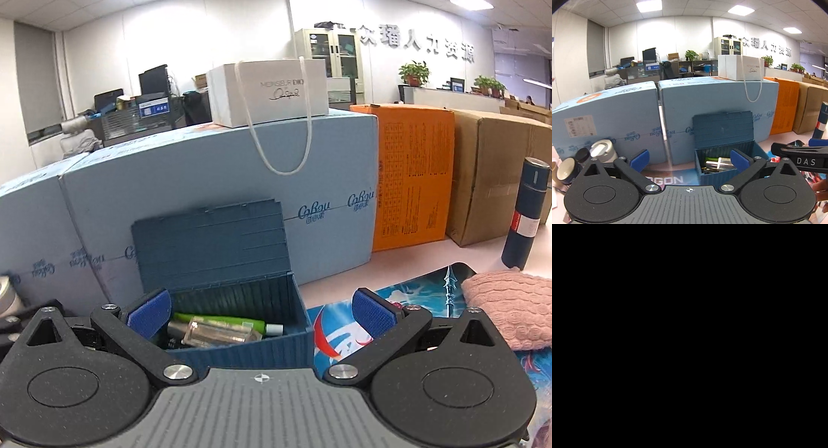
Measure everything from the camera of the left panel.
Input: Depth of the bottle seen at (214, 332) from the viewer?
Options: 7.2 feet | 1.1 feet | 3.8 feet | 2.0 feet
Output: 1.1 feet
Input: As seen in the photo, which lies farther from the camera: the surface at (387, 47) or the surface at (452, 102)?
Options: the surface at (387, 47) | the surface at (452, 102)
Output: the surface at (387, 47)
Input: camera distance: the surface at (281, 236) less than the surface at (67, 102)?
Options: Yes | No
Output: Yes
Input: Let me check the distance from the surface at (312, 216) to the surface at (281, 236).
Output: 0.3 feet
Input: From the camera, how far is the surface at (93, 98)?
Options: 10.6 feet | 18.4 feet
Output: 10.6 feet
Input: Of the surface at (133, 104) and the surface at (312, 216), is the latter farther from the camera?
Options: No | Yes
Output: No
